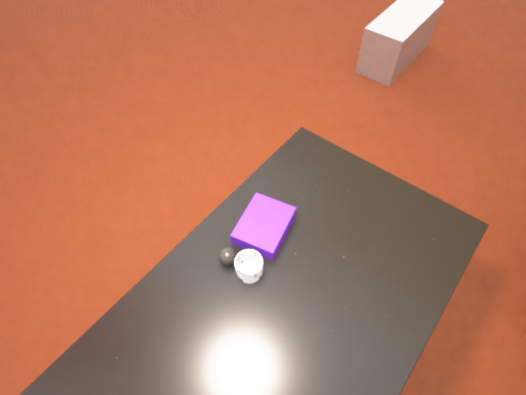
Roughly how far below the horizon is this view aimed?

54°

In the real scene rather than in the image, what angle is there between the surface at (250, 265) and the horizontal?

1°

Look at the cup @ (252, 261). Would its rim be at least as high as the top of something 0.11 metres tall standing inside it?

No

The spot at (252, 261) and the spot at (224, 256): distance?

0.10 metres

